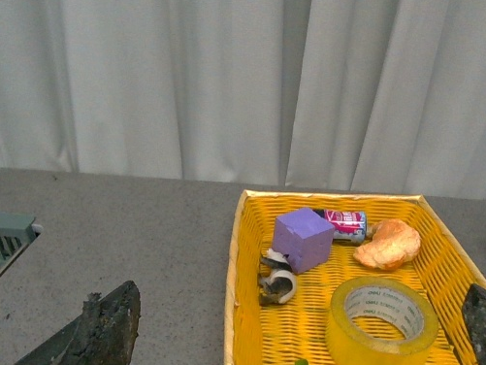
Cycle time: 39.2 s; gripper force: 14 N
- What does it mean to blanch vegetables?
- Boil briefly, then cool in ice water
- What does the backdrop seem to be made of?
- It seems to be made of fabric, like a curtain.
- Please state the horizontal and vertical adjustment that aligns the gripper's axis with the tape at (382, 329). A rough figure will do.
- 13 cm right and 27 cm down, roughly.
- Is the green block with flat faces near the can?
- The block is purple, not green.
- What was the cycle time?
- 39.2 s
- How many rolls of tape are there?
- There is one roll of tape.
- remaining end effector advance to the yellow basket at (234, 307)? A rough figure will do.
- It's 21 cm.
